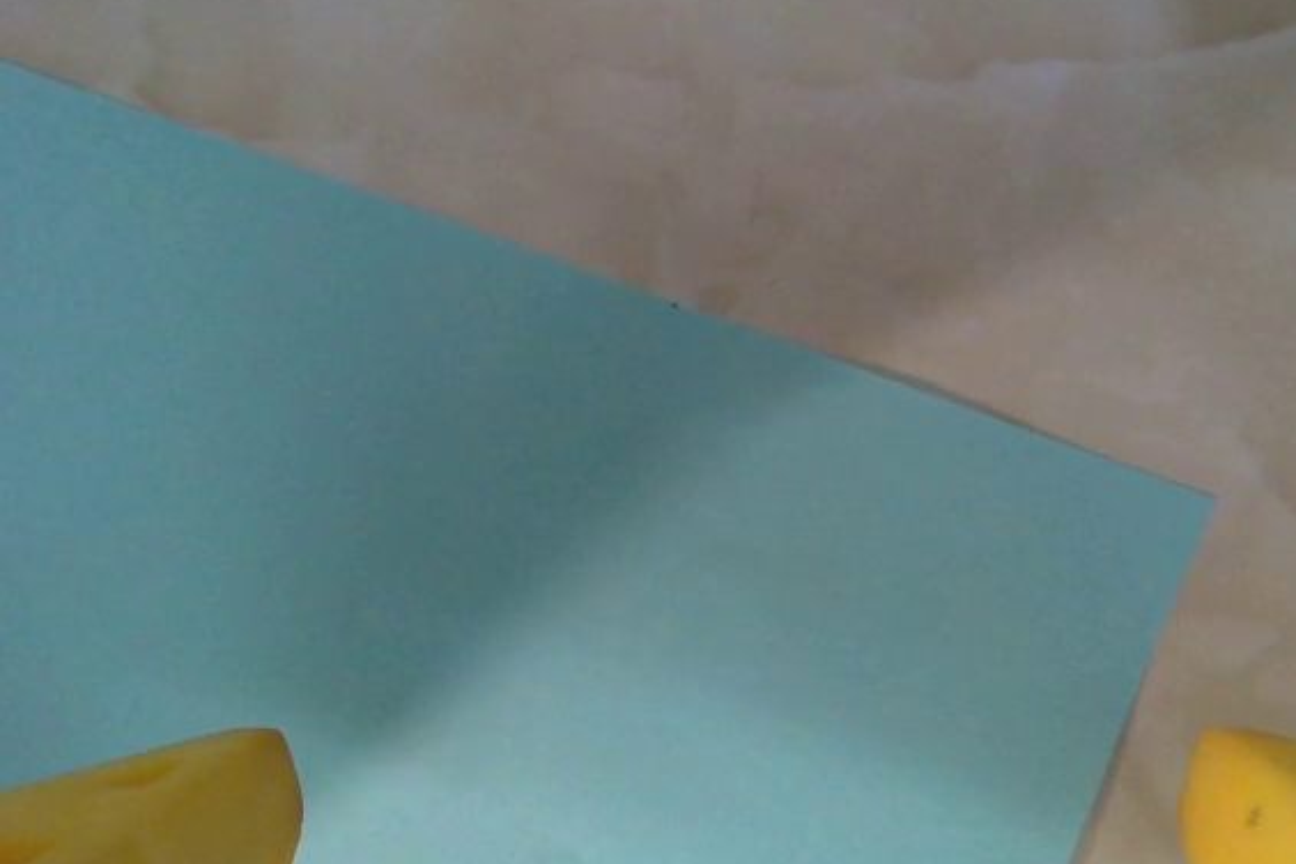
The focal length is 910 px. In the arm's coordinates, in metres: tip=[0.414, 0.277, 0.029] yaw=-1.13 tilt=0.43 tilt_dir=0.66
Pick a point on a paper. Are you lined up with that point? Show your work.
Paper: pixel (676, 644)
Where the gripper would land: (754, 721)
Error right in the image ≈ -0.010 m
Error up in the image ≈ 0.009 m
Image right, in the arm's axes = (cos(yaw), sin(yaw)) = (cos(-1.13), sin(-1.13)) = (0.427, -0.904)
Image up, in the arm's axes = (-sin(yaw), cos(yaw)) = (0.904, 0.427)
Move = error right × image right + error up × image up = -0.010 × (0.427, -0.904) + 0.009 × (0.904, 0.427) = (0.004, 0.013) m
Target = tip + move = (0.414, 0.277) + (0.004, 0.013) = (0.418, 0.290) m
Distance to move = √(0.004² + 0.013²) = 0.014 m
Lined up (within 0.02 m)? 0.014 < 0.02, so yes
